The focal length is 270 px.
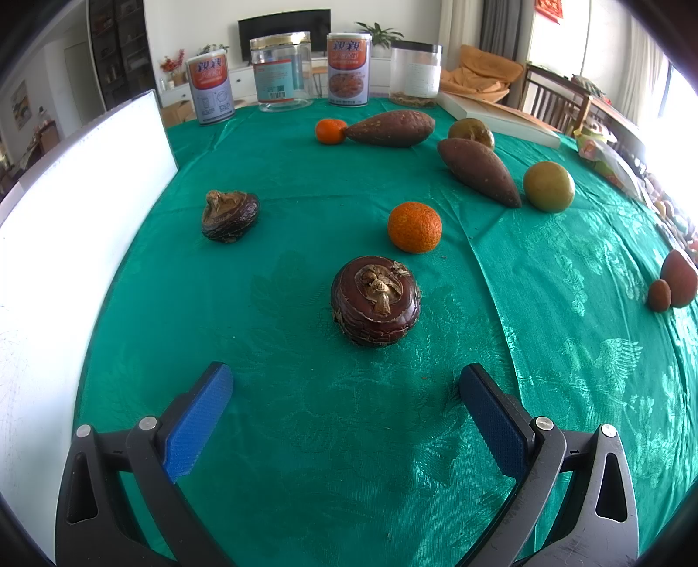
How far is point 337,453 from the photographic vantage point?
94mm

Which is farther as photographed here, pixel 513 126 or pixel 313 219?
pixel 513 126

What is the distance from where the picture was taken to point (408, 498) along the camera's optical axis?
82 millimetres

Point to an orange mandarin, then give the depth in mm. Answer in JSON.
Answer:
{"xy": [415, 227], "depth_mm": 142}

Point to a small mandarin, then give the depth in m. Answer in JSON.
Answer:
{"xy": [330, 131], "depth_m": 0.234}

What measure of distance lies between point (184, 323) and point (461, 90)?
6.184 feet

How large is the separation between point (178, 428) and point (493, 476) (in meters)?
0.12

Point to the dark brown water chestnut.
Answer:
[375,301]

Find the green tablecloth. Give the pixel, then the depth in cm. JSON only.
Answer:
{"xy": [305, 436], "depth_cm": 9.8}

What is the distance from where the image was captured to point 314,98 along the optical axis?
37.0cm

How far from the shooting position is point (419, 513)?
0.253ft

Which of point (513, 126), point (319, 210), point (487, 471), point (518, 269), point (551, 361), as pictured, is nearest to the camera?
point (487, 471)

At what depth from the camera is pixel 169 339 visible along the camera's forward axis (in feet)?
0.40

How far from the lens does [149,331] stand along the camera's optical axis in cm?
12.4

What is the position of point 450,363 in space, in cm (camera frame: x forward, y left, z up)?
(11.7, -4.9, -3.5)

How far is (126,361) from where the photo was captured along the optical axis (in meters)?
0.11

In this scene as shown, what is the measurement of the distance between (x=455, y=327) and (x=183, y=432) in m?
0.13

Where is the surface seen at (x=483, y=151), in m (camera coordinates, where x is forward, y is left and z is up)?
(0.181, -0.114, 0.114)

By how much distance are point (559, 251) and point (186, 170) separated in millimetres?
361

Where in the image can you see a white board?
[78, 210]

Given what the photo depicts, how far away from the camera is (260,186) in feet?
0.67

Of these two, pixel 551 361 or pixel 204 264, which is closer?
pixel 551 361
